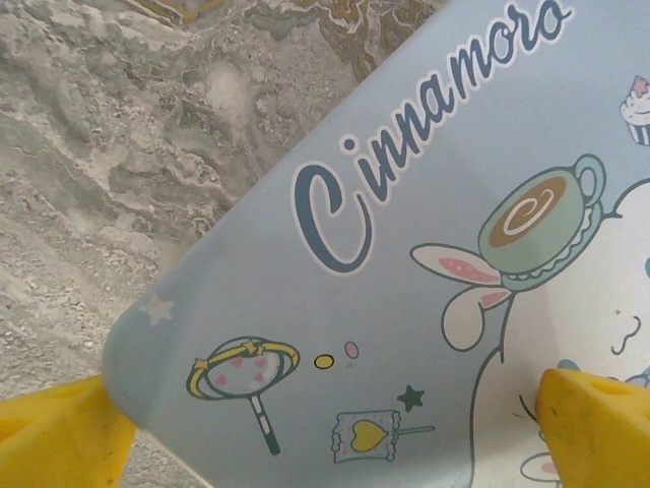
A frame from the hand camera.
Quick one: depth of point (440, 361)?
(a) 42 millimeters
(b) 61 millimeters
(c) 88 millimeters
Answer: c
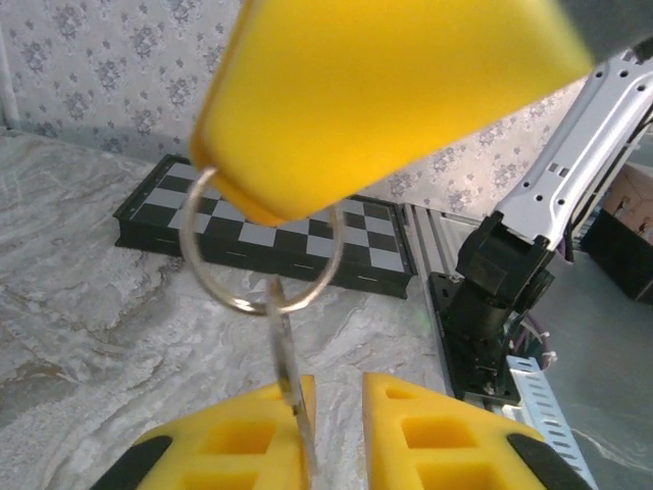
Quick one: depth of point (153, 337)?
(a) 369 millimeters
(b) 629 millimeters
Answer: a
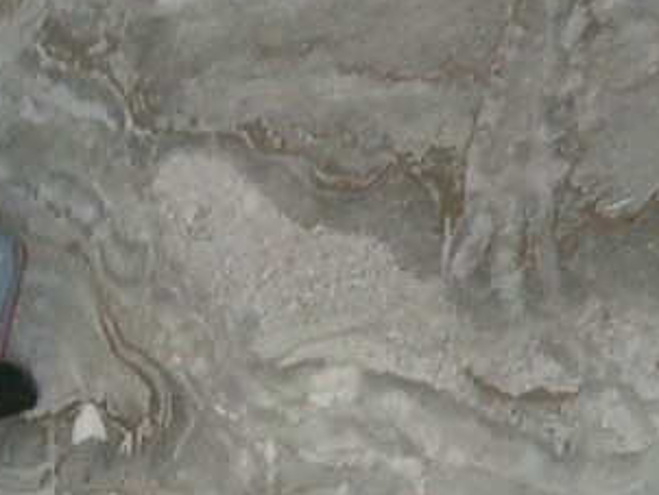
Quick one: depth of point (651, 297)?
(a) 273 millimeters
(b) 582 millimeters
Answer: a
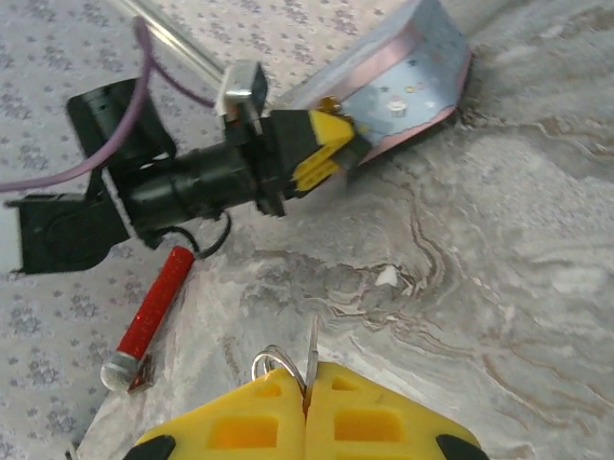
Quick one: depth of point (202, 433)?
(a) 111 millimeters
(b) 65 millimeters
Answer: b
